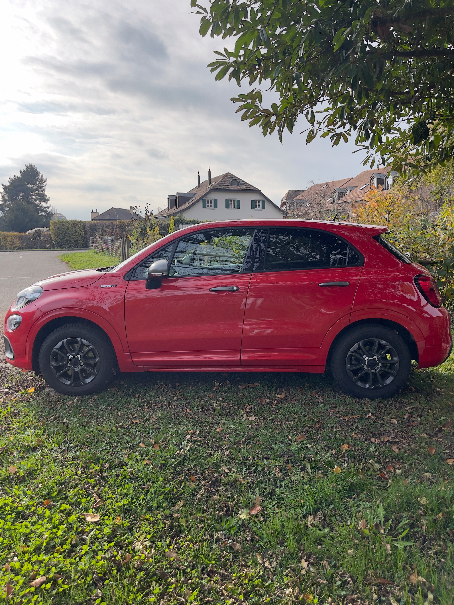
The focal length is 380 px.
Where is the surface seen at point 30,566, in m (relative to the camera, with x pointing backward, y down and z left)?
(-2.04, 1.43, 1.06)

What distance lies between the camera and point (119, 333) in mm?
3974

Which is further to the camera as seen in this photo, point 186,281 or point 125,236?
point 125,236

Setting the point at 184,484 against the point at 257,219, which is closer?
the point at 184,484

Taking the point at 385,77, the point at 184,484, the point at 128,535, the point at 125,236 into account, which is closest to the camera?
the point at 128,535

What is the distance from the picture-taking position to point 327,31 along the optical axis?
132 inches

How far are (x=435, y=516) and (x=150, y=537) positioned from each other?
1.77 metres

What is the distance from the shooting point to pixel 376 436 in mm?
3307

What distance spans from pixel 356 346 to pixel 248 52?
3181 millimetres

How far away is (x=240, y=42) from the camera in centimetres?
355

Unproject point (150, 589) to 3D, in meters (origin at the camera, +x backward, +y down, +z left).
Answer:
(-1.96, 1.50, 0.40)

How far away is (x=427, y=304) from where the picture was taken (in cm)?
377

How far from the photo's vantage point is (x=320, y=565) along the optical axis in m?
2.06

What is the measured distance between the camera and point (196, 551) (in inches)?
85.1

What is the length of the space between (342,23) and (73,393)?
4526 millimetres

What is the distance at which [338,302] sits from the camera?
12.5ft

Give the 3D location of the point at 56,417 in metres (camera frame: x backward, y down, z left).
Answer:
(-3.70, 1.13, 1.67)

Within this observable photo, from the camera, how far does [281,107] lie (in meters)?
4.51

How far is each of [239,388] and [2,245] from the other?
4602cm

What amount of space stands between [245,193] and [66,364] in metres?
52.6

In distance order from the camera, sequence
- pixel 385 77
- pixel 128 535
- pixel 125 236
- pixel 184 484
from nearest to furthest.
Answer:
pixel 128 535
pixel 184 484
pixel 385 77
pixel 125 236

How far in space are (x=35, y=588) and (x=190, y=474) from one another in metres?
1.15

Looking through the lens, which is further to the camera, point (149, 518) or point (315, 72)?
point (315, 72)
